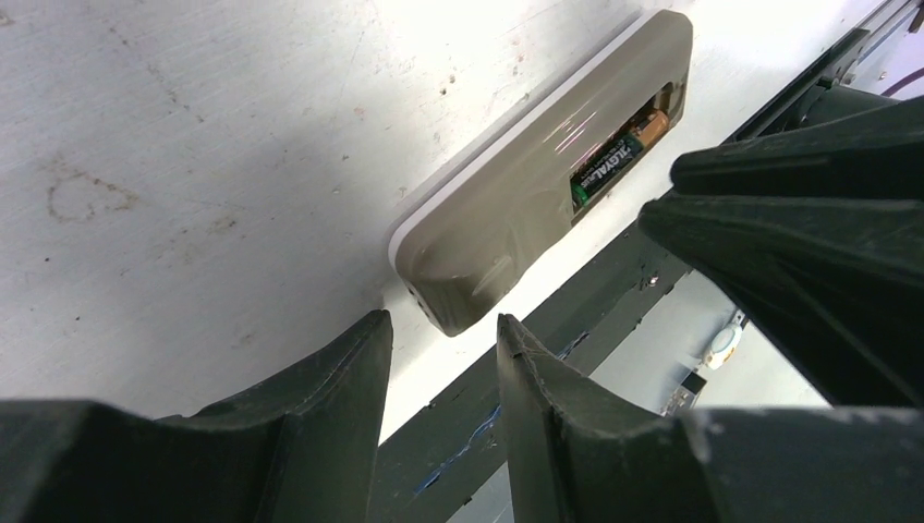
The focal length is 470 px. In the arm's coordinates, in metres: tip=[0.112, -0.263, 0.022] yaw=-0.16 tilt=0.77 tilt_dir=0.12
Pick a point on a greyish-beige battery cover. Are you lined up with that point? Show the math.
Greyish-beige battery cover: pixel (498, 215)
Spot straight below the gripper: (443, 320)
Error right in the picture ≈ 0.018 m
Error up in the picture ≈ 0.034 m
Picture right, in the arm's axes = (cos(yaw), sin(yaw)) = (cos(-0.16), sin(-0.16)) = (0.987, -0.159)
Picture up, in the arm's axes = (-sin(yaw), cos(yaw)) = (0.159, 0.987)
Move = error right · picture right + error up · picture up = 0.018 · (0.987, -0.159) + 0.034 · (0.159, 0.987) = (0.023, 0.031) m
Target = tip + move = (0.112, -0.263) + (0.023, 0.031) = (0.135, -0.232) m
Length of the move = √(0.023² + 0.031²) = 0.039 m
Lined up (within 0.02 m)? 0.039 ≥ 0.02, so no
